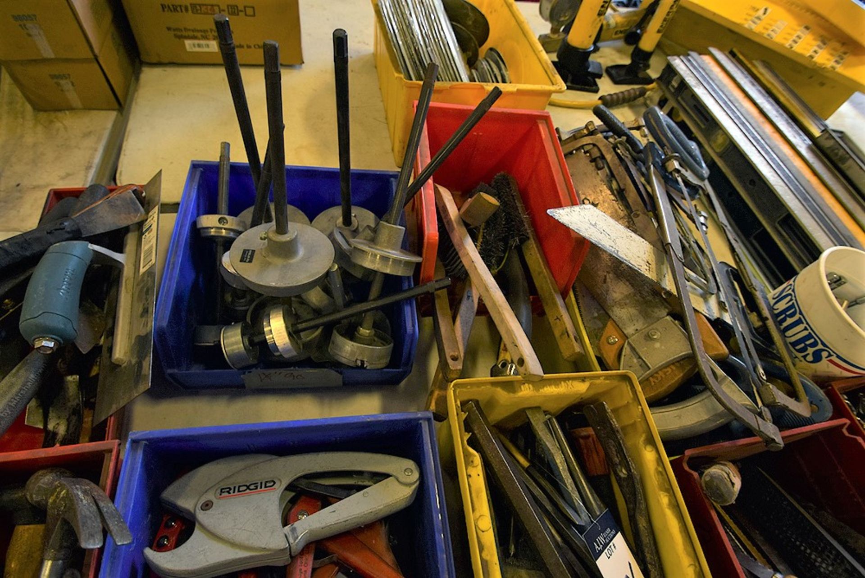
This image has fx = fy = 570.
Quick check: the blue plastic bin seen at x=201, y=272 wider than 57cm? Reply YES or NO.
NO
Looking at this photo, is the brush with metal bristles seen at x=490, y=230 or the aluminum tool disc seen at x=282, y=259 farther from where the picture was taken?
brush with metal bristles
